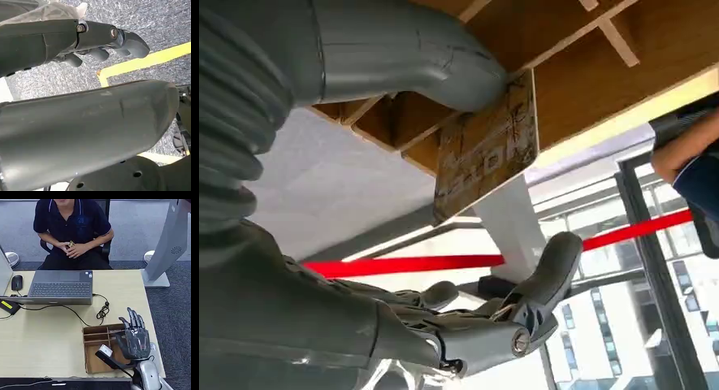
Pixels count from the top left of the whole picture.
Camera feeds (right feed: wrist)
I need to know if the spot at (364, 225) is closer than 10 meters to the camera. yes
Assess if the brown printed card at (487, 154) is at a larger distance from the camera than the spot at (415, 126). no
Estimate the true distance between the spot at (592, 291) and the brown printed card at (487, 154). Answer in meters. 3.626
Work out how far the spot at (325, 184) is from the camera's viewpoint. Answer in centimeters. 283.9
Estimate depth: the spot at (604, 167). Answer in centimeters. 308.9
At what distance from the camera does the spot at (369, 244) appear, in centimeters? 370.9
